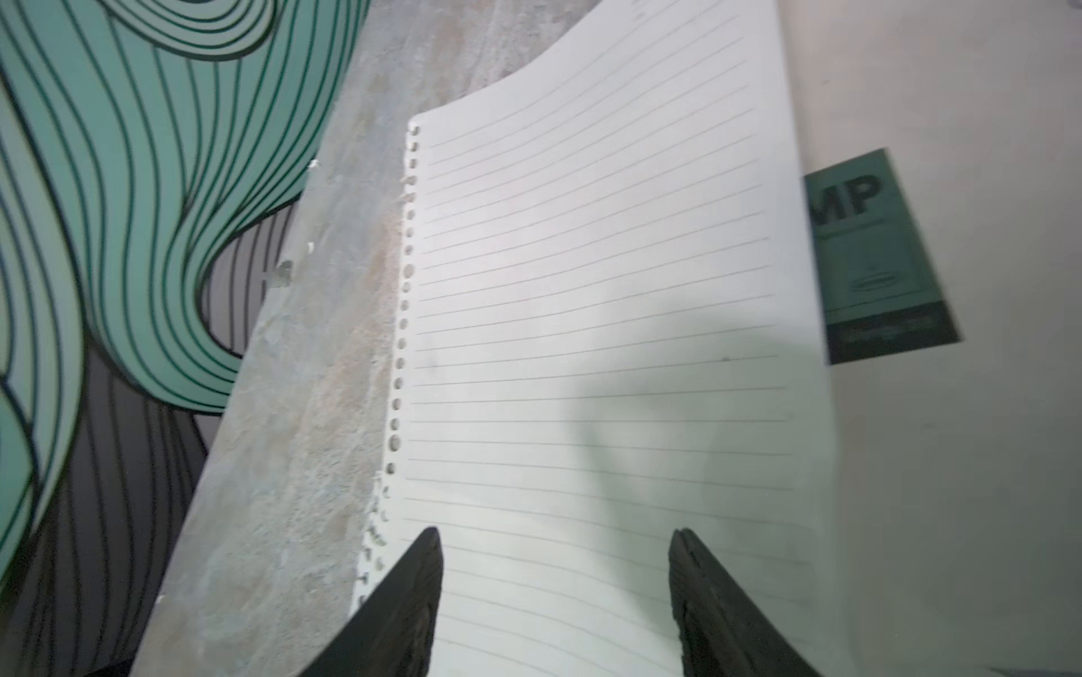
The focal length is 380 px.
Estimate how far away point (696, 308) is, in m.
0.133
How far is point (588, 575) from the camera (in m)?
0.134
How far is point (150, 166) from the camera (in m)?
0.251
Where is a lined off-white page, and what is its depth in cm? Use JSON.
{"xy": [610, 393], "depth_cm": 14.2}
